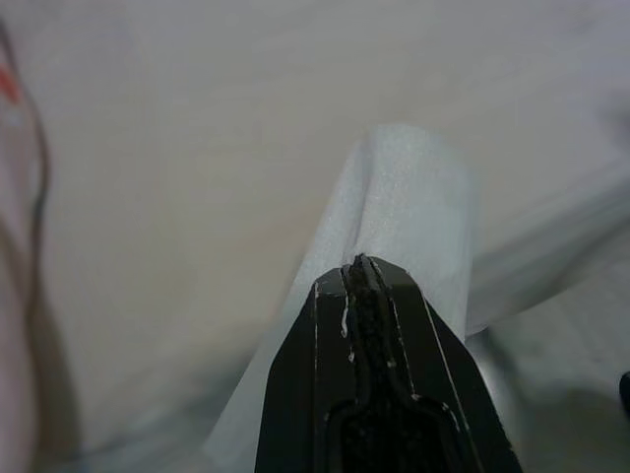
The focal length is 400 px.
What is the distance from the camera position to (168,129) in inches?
12.48

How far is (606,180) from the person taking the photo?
0.255 meters

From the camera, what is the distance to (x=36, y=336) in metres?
0.245

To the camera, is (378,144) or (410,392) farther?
(378,144)

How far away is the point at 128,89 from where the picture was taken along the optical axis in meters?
0.338

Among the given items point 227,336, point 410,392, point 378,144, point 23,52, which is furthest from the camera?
point 23,52

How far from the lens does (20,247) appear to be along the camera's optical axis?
0.251 meters

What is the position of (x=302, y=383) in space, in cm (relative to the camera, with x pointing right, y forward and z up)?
(-0.2, 6.4, -2.3)

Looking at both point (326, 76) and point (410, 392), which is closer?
point (410, 392)

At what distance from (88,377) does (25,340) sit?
2.00 inches

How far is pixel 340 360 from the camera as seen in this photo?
0.214 ft

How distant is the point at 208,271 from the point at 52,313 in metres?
0.110

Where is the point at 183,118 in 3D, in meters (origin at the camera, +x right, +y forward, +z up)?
(-0.107, 0.319, 0.093)

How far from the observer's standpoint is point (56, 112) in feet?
1.119

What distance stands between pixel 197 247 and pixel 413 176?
0.192 meters

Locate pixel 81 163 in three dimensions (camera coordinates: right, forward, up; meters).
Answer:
(-0.188, 0.318, 0.058)

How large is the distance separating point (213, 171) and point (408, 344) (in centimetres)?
25.6

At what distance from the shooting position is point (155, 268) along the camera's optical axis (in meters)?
0.277

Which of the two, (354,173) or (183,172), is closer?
(354,173)

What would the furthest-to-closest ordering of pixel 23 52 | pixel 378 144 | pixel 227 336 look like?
pixel 23 52, pixel 227 336, pixel 378 144

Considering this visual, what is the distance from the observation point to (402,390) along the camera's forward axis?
0.199 feet

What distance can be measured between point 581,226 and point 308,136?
203 mm

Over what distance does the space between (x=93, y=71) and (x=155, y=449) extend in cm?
31.1
